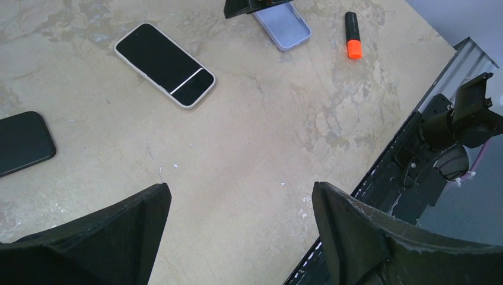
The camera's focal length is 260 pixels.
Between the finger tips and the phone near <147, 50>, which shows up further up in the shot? The phone near <147, 50>.
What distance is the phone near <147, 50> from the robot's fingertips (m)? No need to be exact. Roughly 0.34 m.
